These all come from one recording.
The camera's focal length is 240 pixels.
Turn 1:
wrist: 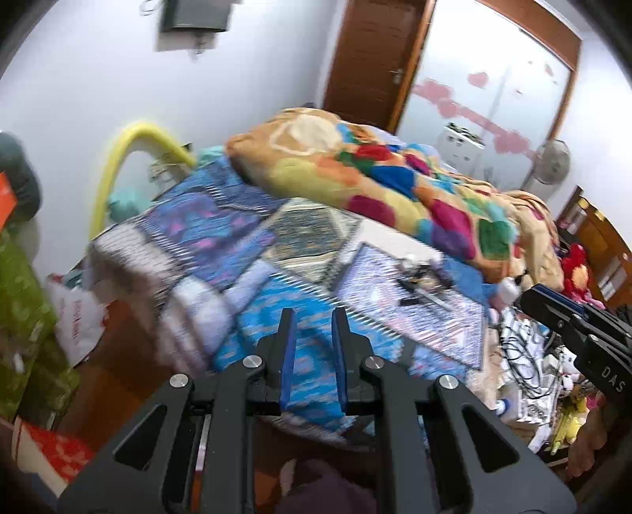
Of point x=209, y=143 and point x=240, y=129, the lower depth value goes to point x=209, y=143.
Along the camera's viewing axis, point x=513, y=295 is 50.3 cm out.
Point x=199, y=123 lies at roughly 117.4 cm from the camera.
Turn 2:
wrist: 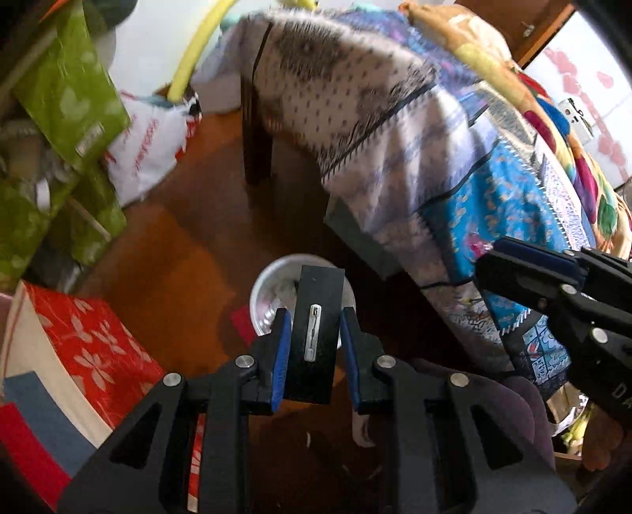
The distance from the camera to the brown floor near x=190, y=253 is 57.6 cm.
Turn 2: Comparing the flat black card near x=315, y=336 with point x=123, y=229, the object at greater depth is point x=123, y=229.
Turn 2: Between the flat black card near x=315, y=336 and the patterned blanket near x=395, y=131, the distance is 21.9 cm.
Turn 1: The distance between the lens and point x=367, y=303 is 41.5 cm.
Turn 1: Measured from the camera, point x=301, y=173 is 64.4 cm away.
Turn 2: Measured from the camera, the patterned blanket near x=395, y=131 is 22.3 cm away.
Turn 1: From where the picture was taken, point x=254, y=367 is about 7.5 cm away.
